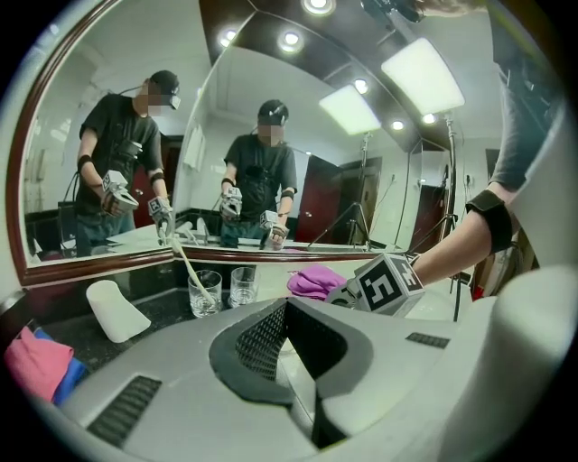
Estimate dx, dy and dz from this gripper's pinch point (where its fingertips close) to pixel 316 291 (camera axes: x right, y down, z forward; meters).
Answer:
(0.074, 0.120, 0.234)

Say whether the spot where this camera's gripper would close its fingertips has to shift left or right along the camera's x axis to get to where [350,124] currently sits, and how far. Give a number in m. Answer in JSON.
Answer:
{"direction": "right", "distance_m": 0.494}

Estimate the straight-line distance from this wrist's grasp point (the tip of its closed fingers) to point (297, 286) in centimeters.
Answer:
26.4

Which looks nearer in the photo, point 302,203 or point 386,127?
point 386,127

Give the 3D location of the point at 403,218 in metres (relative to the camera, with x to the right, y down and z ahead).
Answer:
(1.253, -0.099, 1.195)

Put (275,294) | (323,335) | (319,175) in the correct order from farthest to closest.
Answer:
(319,175), (275,294), (323,335)

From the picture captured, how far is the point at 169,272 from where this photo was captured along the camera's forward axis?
290 mm

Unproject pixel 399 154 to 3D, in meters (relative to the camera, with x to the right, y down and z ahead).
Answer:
(1.336, -0.868, 1.214)

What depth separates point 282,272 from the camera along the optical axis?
43.7 cm

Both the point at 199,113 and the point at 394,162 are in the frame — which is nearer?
the point at 199,113

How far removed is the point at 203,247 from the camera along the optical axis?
335 millimetres

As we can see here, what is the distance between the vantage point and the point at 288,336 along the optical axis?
0.095m

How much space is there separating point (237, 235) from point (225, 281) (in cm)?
64.4

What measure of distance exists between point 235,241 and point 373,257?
867 mm

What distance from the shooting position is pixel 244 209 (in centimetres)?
95.7

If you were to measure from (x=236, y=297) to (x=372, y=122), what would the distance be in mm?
1288

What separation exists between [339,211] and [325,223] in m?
0.352

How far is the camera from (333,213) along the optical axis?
7.172ft

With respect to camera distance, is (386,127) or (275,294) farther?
(386,127)

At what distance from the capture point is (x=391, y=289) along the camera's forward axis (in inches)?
5.21

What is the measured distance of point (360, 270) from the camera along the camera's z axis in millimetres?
187

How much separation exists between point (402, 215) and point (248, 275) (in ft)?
5.297

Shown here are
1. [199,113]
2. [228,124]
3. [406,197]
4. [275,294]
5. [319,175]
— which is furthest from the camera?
[319,175]

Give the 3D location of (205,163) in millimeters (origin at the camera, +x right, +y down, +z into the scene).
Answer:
(-980, -782, 1418)

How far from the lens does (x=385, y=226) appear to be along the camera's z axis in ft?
4.468

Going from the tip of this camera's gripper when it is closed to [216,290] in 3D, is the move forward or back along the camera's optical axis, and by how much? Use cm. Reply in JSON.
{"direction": "forward", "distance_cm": 15.7}

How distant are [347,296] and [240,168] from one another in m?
0.984
